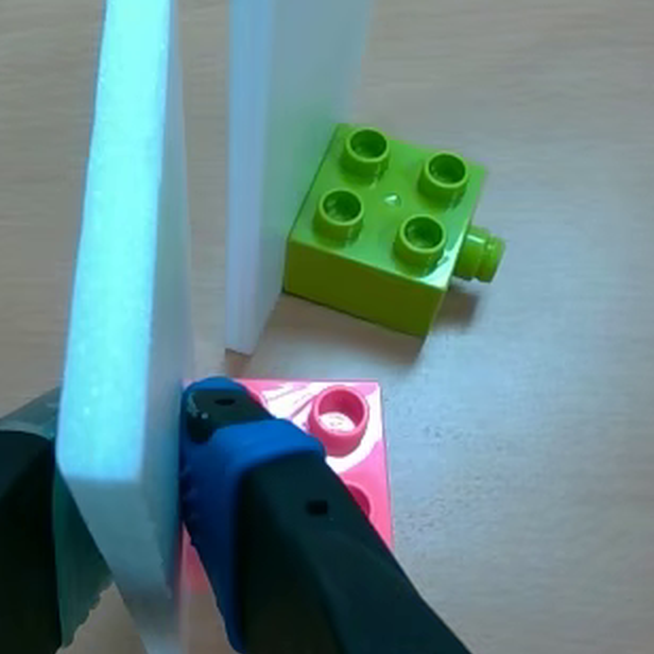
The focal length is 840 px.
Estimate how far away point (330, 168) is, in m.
0.17
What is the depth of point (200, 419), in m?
0.11
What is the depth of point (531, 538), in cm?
15.9
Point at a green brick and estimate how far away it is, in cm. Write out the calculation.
Position in the image: (385, 224)
Opposite edges: (367, 321), (427, 149)
Apparent span = √((427 - 367)² + (321 - 149)²) = 182 px
Actual span ≈ 3.7 cm
Distance from the camera = focal length · actual span / apparent span = 840 · 3.7 / 182 = 17.1 cm
